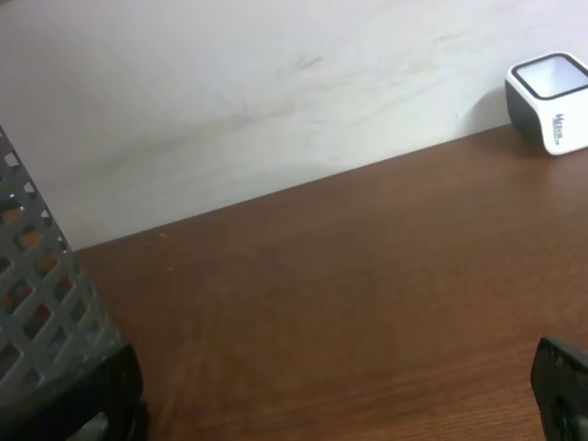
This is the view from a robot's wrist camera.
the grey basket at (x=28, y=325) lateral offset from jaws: left by 20.9 cm
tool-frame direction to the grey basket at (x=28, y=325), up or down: down
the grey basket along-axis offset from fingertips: 13.5 cm
